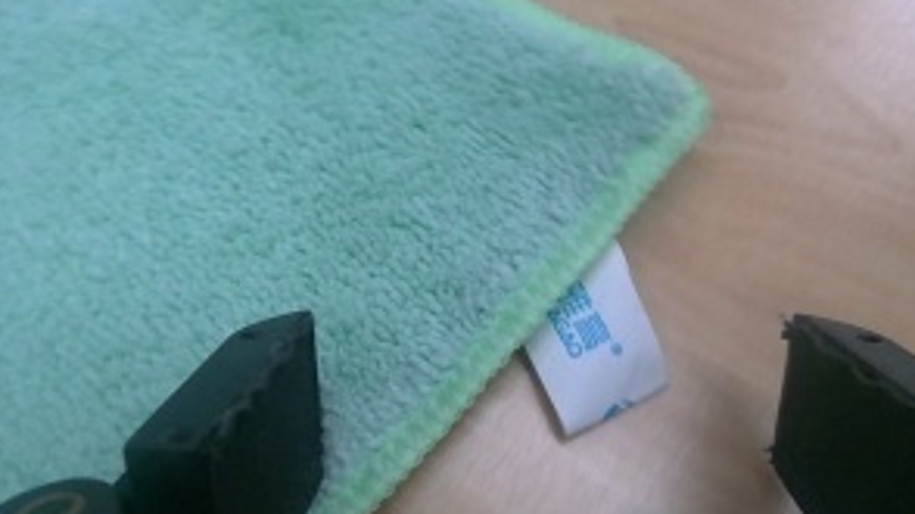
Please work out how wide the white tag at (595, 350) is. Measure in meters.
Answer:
0.017 meters.
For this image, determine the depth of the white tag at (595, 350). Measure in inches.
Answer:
3.8 inches.
